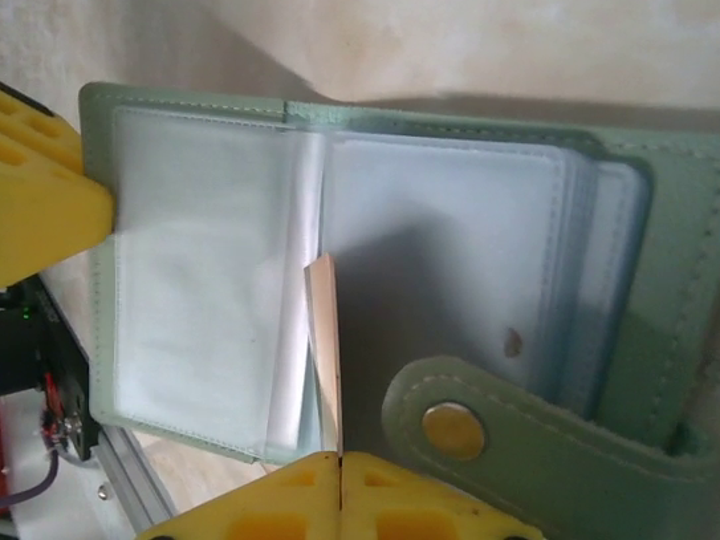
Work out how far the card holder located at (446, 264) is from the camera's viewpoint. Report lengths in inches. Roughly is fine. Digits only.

4

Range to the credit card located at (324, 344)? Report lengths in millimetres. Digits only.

103

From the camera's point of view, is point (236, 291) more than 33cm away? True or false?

false

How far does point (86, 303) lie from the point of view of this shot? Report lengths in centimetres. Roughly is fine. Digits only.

31

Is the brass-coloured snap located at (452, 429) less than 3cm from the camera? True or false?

false

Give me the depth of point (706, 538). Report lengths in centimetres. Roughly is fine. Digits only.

8

